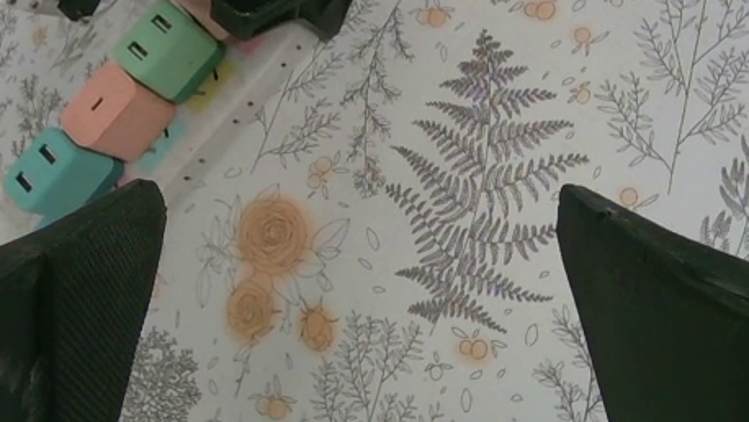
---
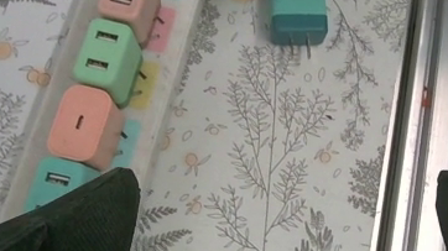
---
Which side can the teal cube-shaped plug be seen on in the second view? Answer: left
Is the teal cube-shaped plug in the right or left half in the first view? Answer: left
